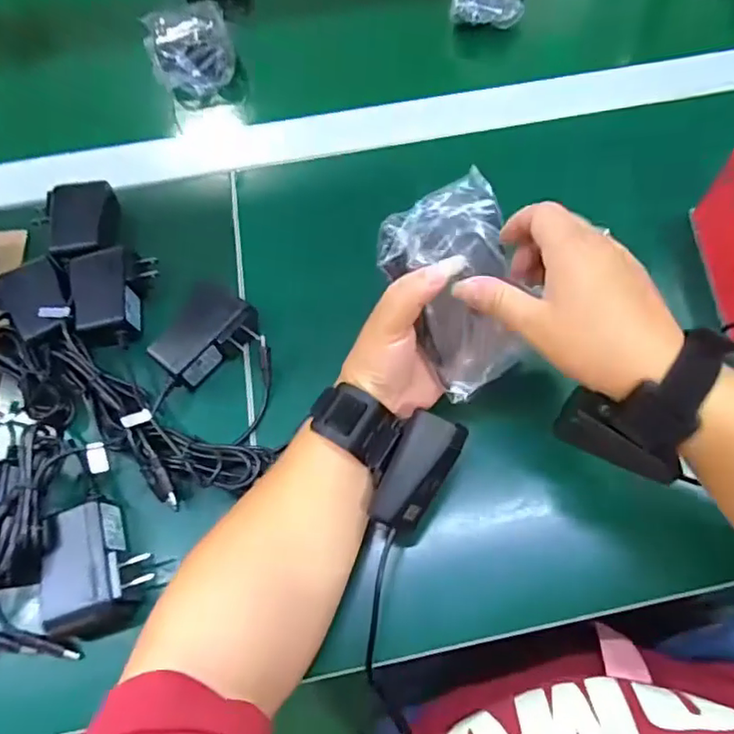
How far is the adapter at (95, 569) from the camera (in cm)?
34.9
